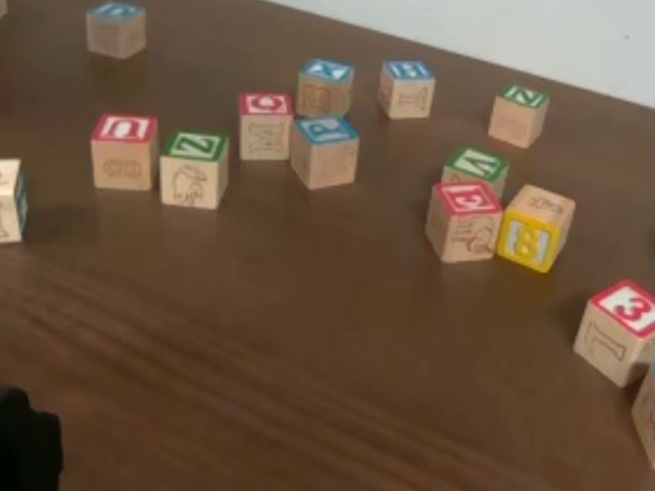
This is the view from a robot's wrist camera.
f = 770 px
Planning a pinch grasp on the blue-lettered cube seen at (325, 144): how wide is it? 39mm
